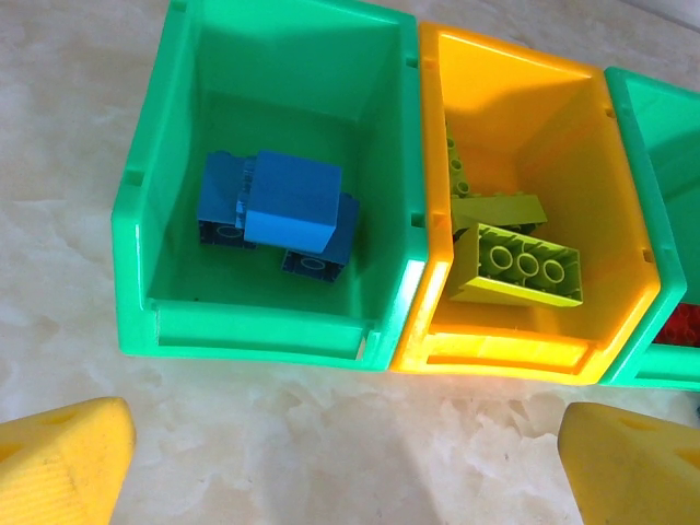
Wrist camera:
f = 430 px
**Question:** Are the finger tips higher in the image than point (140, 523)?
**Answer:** Yes

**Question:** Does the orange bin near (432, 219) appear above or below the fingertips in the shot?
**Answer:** Above

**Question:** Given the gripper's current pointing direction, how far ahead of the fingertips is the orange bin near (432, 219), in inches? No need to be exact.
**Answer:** 4 in

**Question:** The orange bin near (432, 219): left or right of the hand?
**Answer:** Right

